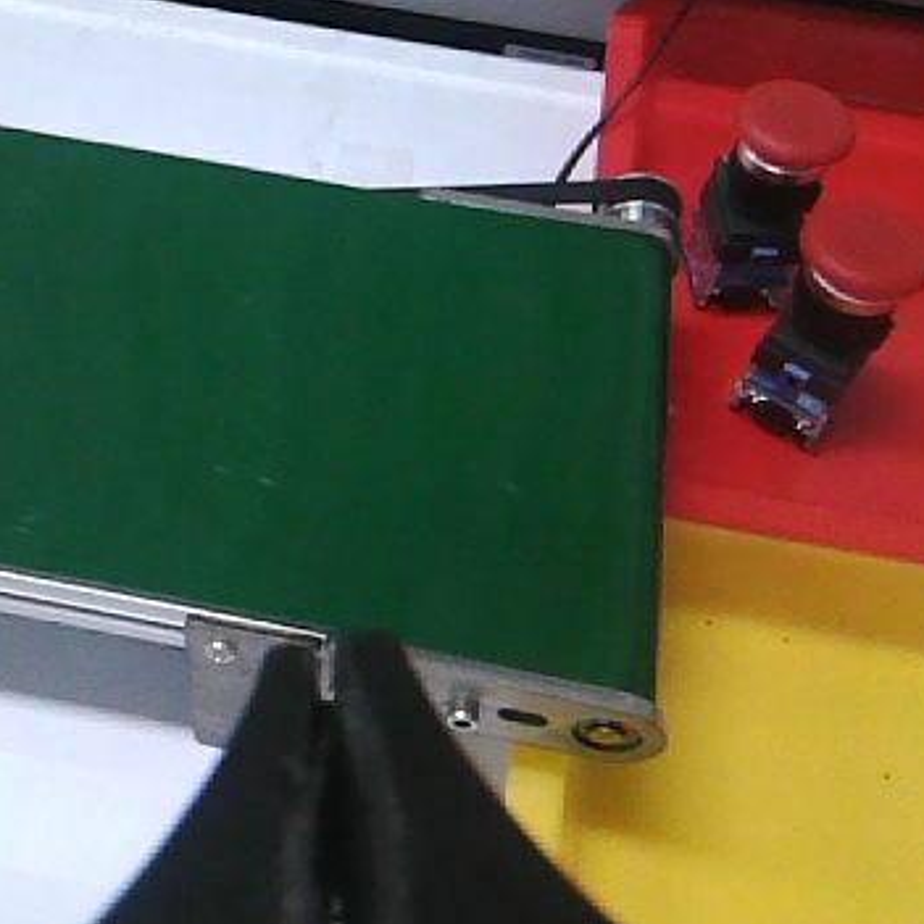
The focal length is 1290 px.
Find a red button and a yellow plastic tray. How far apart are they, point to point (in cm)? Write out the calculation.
Red button: pixel (793, 122), depth: about 40.9 cm
Yellow plastic tray: pixel (893, 838), depth: about 34.7 cm
Difference in the image plane: about 20.3 cm
Depth difference = 40.9 - 34.7 = 6.2 cm
Straight-line distance = sqrt(difference in the image plane^2 + depth difference^2) = sqrt(20.3^2 + 6.2^2) = 21.2 cm
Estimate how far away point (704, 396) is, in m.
0.437
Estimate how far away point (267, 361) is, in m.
0.351
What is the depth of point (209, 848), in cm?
7.9
